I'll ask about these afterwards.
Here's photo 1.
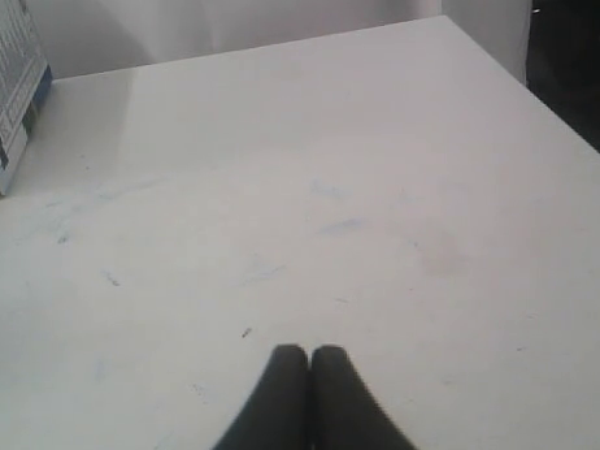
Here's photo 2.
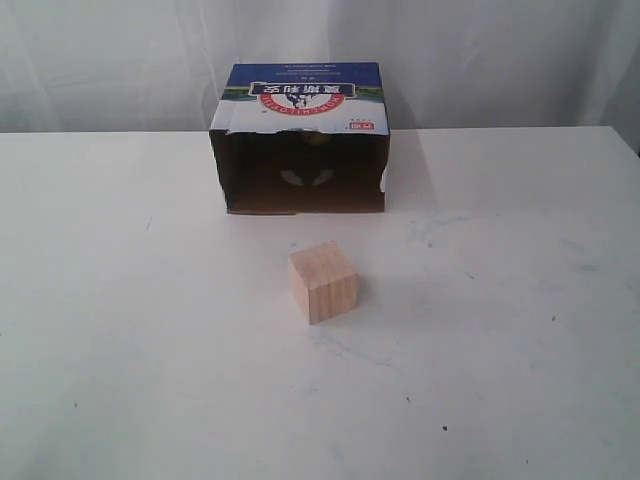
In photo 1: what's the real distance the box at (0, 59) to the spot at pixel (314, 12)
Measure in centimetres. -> 35.0cm
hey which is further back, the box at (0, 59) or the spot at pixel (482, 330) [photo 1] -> The box at (0, 59)
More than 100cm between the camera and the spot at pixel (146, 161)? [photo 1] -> No
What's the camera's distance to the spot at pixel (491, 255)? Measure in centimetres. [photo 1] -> 38.8cm
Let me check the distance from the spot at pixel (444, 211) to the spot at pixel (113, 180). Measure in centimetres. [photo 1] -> 25.2cm
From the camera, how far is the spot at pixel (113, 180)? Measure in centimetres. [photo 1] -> 49.6cm
